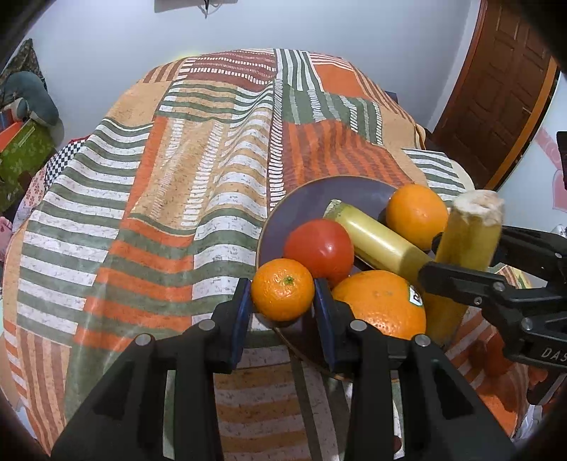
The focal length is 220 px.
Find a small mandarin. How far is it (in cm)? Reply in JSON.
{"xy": [282, 289], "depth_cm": 10.1}
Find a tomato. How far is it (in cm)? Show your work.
Pixel: (319, 248)
Endpoints: (295, 229), (352, 267)
Apparent size = √((352 - 295)² + (267 - 229)²) = 69 px
Physical size ≈ 4.4 cm
Distance from the camera = focal length × physical size / apparent size = 220 × 4.4 / 69 = 14.0 cm
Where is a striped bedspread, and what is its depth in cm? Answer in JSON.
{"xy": [177, 177], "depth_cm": 19.8}
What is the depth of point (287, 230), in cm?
17.4
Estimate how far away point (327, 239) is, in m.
0.13
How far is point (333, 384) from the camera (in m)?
0.11
